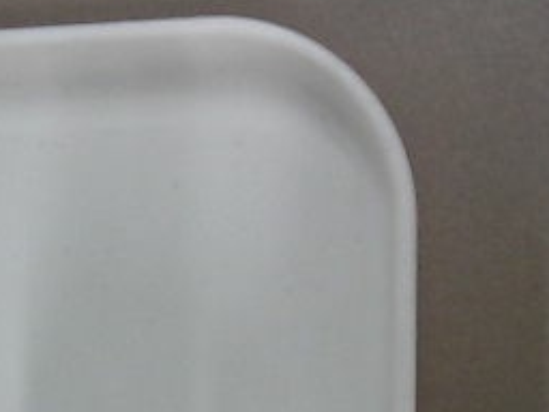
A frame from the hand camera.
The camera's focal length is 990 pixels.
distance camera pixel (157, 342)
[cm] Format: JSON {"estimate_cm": 18.4}
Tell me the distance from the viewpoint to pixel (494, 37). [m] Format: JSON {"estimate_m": 0.172}
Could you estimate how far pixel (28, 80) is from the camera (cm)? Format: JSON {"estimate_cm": 19.4}
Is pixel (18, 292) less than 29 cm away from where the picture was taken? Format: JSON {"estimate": true}
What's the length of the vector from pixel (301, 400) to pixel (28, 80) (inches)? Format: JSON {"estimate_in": 3.2}
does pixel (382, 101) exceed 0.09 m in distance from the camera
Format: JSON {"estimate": true}
